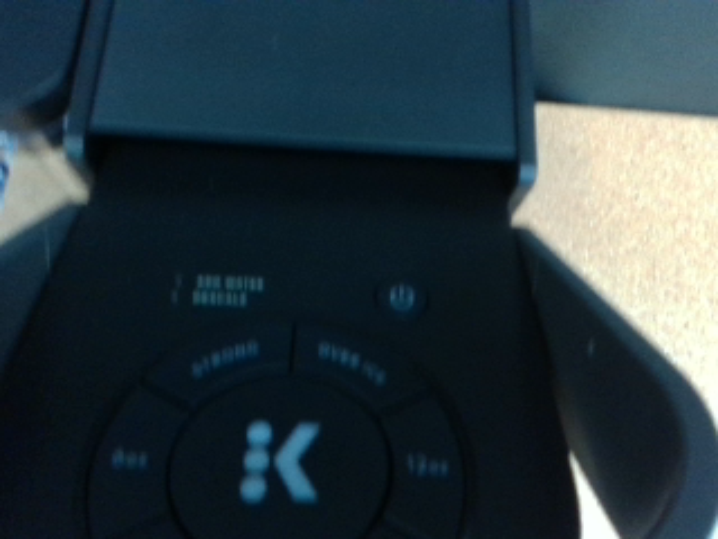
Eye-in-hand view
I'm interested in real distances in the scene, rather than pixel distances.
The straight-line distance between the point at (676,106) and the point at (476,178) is 422 mm.
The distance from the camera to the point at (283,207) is 166 mm.
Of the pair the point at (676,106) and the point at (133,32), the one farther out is the point at (676,106).
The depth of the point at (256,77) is 181 mm.
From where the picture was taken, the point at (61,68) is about 178 mm away.
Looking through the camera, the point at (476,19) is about 193 mm away.
